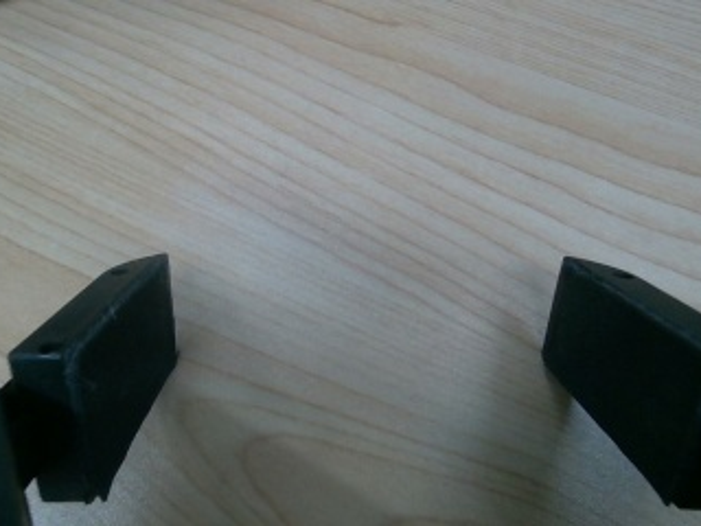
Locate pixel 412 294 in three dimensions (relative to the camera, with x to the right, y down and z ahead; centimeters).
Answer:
(1.4, 0.7, 10.9)

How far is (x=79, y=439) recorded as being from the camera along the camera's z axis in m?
0.06

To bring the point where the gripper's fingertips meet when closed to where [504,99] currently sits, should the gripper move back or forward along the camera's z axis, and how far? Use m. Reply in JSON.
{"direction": "forward", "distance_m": 0.027}

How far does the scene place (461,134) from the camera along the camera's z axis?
0.434ft

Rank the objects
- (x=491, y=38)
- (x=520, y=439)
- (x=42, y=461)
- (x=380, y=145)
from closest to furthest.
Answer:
(x=42, y=461)
(x=520, y=439)
(x=380, y=145)
(x=491, y=38)

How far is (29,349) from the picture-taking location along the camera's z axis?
0.06 metres

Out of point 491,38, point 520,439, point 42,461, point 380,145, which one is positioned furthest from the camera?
point 491,38

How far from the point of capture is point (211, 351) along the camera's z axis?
0.326 feet

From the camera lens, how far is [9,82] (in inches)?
5.24

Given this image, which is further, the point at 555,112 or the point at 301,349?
the point at 555,112

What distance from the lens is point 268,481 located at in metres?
0.09

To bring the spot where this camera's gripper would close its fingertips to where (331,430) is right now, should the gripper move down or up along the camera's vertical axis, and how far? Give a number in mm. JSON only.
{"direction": "down", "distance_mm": 27}

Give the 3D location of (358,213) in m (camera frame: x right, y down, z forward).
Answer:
(0.002, -0.012, 0.118)

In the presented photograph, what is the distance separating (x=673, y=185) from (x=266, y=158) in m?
0.10

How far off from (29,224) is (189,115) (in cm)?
5.1

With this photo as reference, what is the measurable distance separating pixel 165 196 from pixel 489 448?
94 millimetres

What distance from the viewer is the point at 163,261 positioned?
0.09 m

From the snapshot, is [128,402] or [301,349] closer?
[128,402]

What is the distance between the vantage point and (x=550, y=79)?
0.14 meters

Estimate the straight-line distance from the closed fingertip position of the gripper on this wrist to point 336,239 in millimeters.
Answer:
12

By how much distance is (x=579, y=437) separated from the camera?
0.318 ft

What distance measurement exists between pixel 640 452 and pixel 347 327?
0.181 ft

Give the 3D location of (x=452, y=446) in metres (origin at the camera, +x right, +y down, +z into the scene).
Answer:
(0.020, 0.036, 0.094)

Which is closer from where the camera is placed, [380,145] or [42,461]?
[42,461]

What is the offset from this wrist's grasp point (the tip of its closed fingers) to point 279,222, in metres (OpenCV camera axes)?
(-0.017, -0.016, 0.003)

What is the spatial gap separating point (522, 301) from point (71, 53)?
5.81 inches

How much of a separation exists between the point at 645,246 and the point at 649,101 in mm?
51
